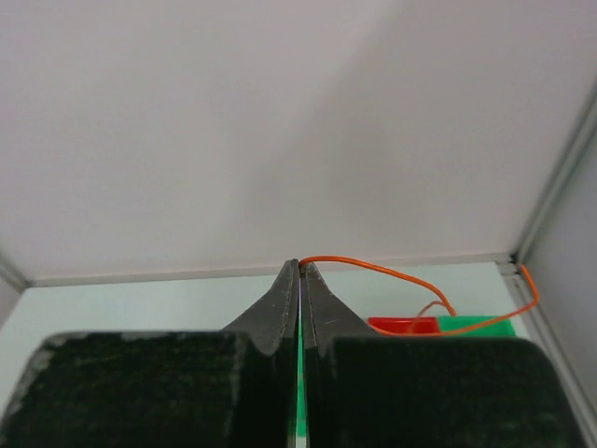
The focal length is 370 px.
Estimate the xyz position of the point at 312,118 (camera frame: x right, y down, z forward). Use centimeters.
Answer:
(1.5, -17.6, 59.1)

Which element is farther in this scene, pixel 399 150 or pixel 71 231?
pixel 71 231

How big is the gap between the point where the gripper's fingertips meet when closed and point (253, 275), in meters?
0.716

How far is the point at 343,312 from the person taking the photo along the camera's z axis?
9.1cm

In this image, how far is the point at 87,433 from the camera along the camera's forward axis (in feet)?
0.096

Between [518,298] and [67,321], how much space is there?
38.58 inches

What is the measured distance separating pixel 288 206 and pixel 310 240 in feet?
0.357

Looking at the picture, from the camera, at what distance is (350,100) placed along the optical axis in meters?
0.570

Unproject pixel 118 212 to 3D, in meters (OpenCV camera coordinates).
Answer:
(-0.375, -0.029, 0.741)

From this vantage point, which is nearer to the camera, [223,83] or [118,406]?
[118,406]

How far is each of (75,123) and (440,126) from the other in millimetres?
606

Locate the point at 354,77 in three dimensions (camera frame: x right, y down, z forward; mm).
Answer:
(77, -222, 544)

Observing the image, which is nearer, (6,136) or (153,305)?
(6,136)

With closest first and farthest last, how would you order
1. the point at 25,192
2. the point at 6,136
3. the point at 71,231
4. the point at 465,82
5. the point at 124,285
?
the point at 465,82
the point at 6,136
the point at 25,192
the point at 71,231
the point at 124,285

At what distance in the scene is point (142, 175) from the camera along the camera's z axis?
675 millimetres

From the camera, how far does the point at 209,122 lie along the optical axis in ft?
1.959

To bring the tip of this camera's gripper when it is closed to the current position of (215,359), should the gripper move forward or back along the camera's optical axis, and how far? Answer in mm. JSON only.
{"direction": "back", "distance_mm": 117}

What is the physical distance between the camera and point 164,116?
0.589 metres

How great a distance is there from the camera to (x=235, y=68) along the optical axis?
0.534 m

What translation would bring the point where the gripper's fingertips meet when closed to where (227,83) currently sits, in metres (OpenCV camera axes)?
(-0.113, -0.233, 0.401)

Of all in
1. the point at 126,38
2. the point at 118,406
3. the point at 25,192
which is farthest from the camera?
the point at 25,192

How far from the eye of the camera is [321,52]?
1.703 feet

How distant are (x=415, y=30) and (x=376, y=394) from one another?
0.565 m

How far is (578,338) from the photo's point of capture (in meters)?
0.660

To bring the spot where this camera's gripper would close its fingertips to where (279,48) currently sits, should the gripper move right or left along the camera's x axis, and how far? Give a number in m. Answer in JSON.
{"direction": "left", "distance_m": 0.032}

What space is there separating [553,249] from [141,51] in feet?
2.647

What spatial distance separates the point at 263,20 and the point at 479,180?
0.472 metres
